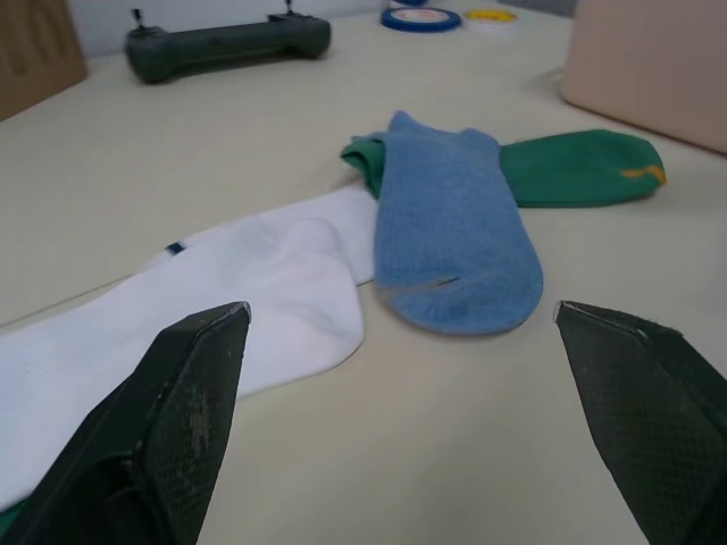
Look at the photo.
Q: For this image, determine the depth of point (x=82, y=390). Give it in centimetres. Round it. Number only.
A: 17
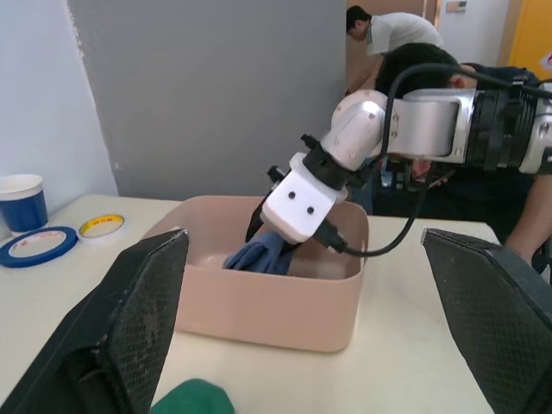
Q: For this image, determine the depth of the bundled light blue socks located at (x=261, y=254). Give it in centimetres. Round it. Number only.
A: 35
